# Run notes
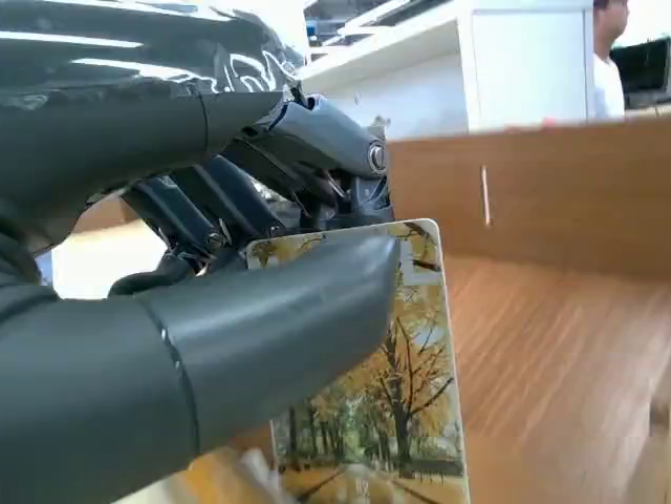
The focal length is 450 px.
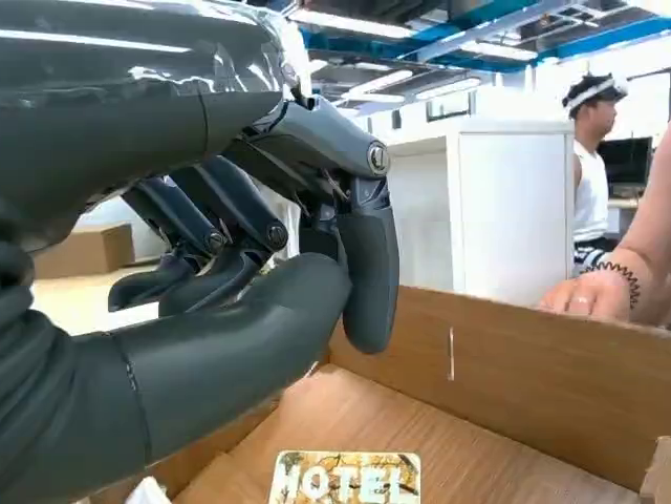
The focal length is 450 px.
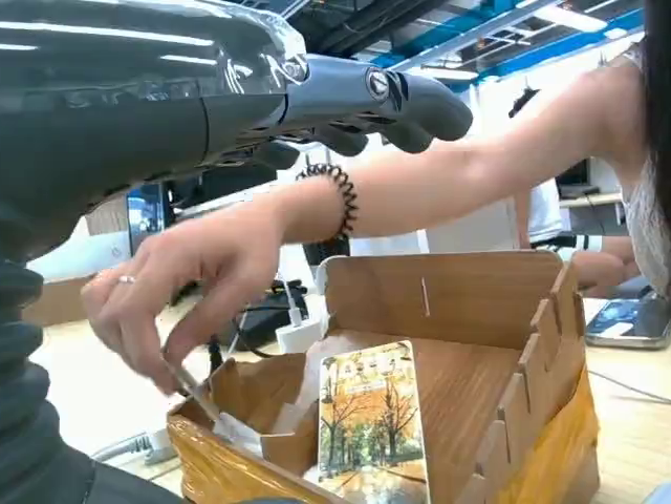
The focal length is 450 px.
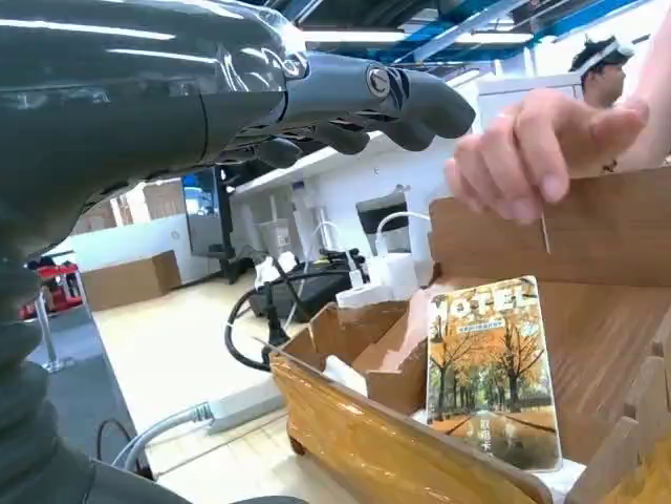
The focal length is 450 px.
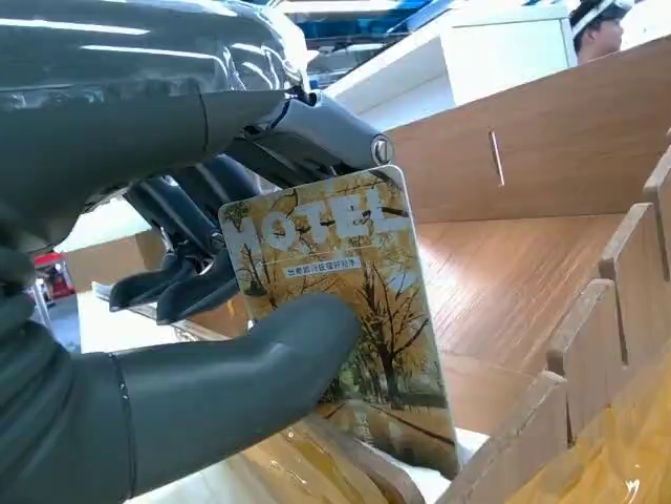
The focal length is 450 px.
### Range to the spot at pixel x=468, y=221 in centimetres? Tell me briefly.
Roughly 24.7 cm from the viewpoint.

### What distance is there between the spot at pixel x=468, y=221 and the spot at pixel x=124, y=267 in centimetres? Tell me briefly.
My estimate is 124.2 cm.

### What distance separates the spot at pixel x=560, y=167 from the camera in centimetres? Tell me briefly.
Around 19.2 cm.

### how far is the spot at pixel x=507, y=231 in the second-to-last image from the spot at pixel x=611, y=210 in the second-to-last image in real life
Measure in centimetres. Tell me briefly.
Estimated: 5.9 cm.

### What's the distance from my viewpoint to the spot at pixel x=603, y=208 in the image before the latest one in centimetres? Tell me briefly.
21.6 cm from the camera.

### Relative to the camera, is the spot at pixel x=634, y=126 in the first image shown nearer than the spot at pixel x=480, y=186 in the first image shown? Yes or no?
Yes.

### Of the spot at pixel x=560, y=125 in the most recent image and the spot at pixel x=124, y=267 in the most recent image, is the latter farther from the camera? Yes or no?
Yes.

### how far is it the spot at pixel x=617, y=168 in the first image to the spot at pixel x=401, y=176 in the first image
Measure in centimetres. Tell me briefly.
About 11.0 cm.

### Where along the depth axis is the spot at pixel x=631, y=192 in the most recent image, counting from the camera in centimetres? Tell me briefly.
Looks like 17.5 cm.

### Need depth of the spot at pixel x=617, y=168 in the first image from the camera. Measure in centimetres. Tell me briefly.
Its depth is about 16.5 cm.

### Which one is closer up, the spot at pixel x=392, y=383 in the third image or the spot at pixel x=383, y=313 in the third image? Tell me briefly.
Pretty sure it's the spot at pixel x=392, y=383 in the third image.

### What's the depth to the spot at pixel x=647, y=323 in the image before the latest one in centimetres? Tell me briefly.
The depth is 19.4 cm.

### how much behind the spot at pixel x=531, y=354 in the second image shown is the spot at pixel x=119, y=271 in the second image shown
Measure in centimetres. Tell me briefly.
Approximately 111.1 cm.

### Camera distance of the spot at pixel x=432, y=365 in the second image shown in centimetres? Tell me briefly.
Around 22.2 cm.

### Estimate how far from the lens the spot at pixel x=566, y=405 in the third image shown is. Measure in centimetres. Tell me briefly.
It's 21.7 cm away.

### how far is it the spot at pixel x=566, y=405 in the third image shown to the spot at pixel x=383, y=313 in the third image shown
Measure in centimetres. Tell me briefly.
Estimated: 14.8 cm.

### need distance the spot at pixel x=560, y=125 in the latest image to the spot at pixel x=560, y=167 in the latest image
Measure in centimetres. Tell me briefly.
About 1.8 cm apart.

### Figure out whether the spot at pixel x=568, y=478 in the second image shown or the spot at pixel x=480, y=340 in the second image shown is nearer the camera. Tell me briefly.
The spot at pixel x=568, y=478 in the second image shown is in front.

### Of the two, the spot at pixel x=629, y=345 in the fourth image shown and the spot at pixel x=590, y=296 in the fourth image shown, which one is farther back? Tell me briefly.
Probably the spot at pixel x=590, y=296 in the fourth image shown.

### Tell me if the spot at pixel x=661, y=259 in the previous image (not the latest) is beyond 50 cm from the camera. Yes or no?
No.

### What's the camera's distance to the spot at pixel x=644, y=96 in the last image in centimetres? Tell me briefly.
Close to 15.9 cm.

